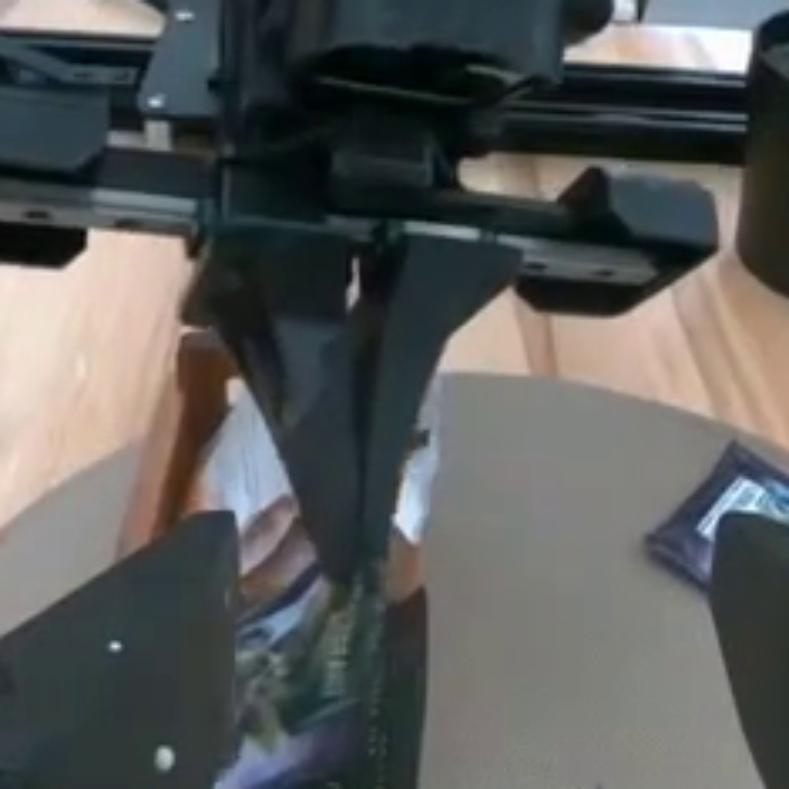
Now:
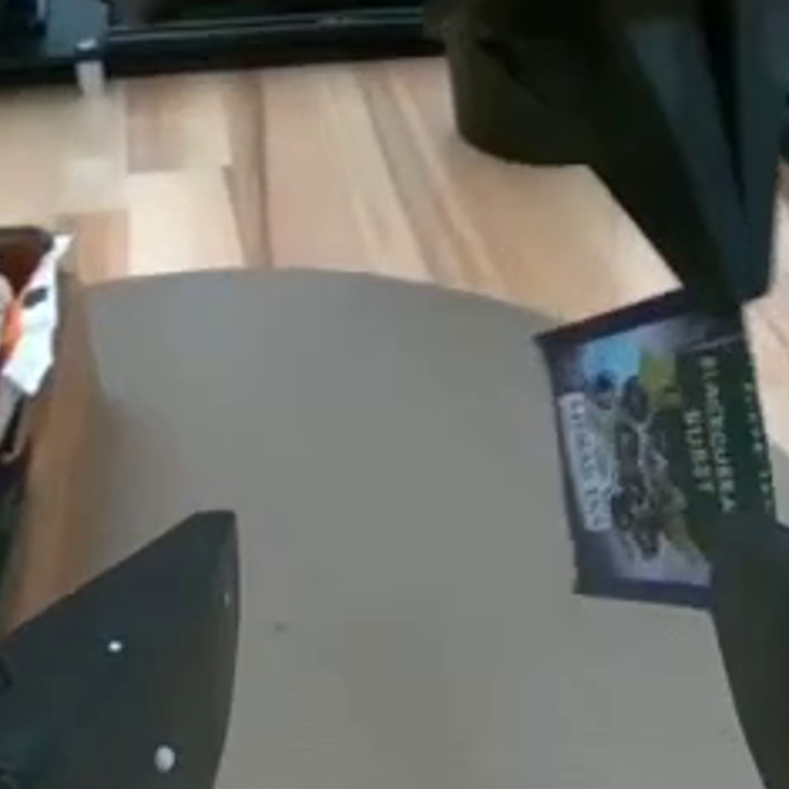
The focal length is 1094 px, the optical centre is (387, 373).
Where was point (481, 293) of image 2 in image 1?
[764, 436]
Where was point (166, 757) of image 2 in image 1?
on the gripper
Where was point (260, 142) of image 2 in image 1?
hidden
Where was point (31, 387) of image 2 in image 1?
[402, 546]
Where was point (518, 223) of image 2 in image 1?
out of view
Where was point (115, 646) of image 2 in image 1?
on the gripper
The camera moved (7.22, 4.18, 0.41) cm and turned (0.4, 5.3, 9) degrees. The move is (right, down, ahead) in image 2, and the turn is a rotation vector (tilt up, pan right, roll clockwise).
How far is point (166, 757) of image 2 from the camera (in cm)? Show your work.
In image 1: it moves with the camera, so can't triangulate
Estimated depth ≈ 8.0 cm
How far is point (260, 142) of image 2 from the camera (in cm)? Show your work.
In image 1: hidden, so can't triangulate
Estimated depth ≈ 50.4 cm
